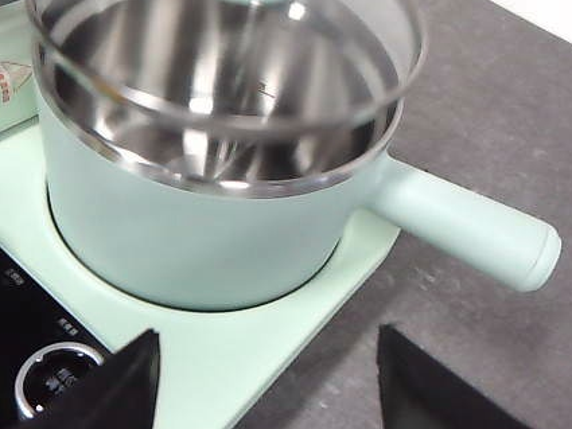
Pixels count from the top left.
<question>does the spot at pixel [225, 289] sit further than 200 mm away from the lens
[A] Yes [B] No</question>
<answer>A</answer>
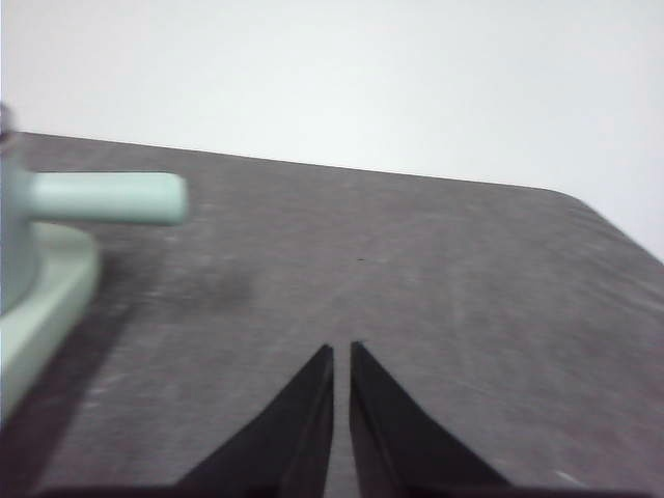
<question>does the spot at pixel [495, 232] sit further than 300 mm away from the lens
[A] Yes [B] No</question>
<answer>A</answer>
